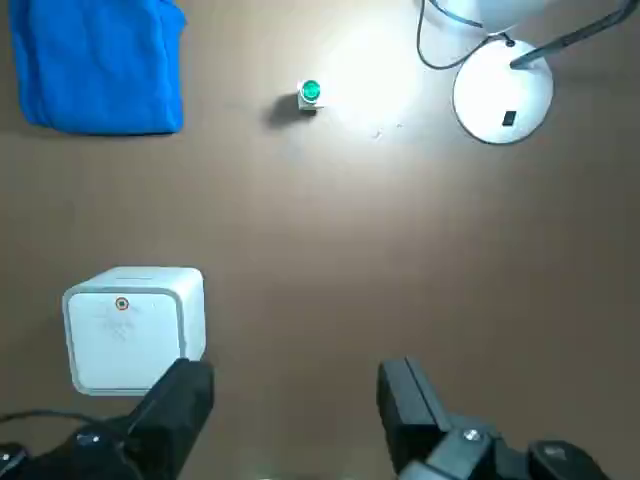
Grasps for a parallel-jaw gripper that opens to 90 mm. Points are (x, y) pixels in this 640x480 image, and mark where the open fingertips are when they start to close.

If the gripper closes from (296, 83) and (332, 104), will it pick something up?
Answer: Yes

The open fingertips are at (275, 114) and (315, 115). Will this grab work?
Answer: No

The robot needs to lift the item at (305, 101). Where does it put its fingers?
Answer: [[291, 95], [332, 96]]

